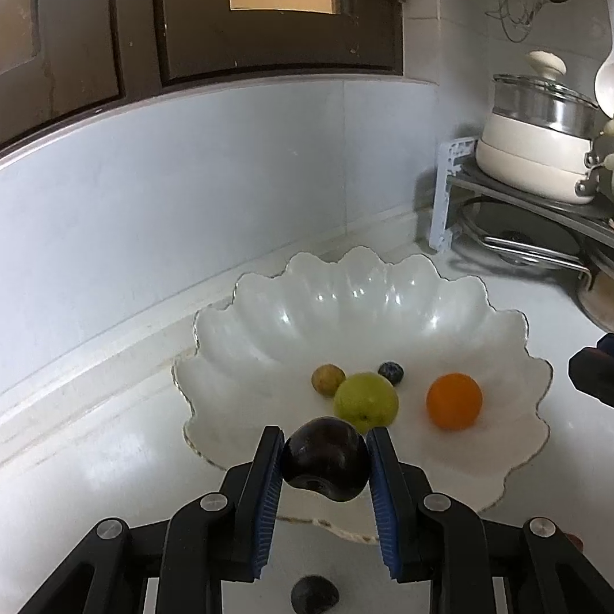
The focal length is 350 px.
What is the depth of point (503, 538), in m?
0.062
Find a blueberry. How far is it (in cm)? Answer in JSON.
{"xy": [314, 595], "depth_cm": 17.0}
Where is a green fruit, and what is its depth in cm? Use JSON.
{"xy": [365, 400], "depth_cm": 24.4}
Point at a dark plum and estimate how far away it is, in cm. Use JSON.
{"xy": [327, 457], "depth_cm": 10.2}
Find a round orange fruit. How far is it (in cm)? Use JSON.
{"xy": [454, 397], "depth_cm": 25.3}
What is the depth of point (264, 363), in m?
0.319
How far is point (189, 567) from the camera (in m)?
0.052
